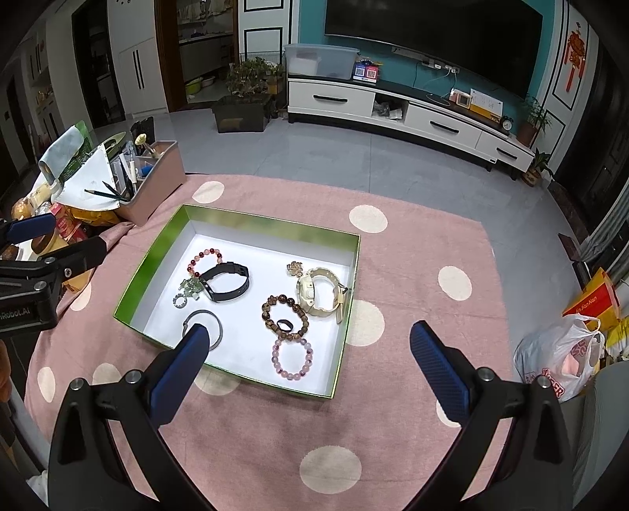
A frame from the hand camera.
camera range to the green-walled box at 165,235 - 30.9 centimeters
the black watch at 228,281 vs point 480,188 nearer - the black watch at 228,281
the cream watch at 318,291 distance from lens - 34.1 centimeters
range the cream watch at 318,291 to the black watch at 228,281 - 13.3 centimeters
camera depth of point 135,136 - 36.0 centimeters
